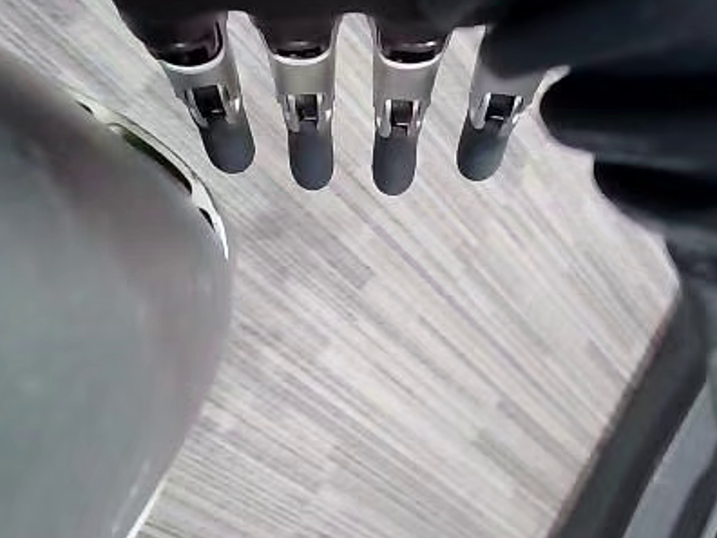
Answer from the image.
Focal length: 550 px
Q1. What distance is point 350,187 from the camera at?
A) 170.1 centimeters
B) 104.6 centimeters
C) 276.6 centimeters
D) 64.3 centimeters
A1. D

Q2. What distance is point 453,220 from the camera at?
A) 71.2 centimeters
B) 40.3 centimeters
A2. A

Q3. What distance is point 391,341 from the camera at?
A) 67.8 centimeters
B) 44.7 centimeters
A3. A

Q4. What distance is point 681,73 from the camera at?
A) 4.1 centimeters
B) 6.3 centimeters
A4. B

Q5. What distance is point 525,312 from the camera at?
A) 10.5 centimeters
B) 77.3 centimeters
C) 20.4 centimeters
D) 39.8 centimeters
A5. B

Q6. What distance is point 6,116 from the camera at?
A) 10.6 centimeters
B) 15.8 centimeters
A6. B

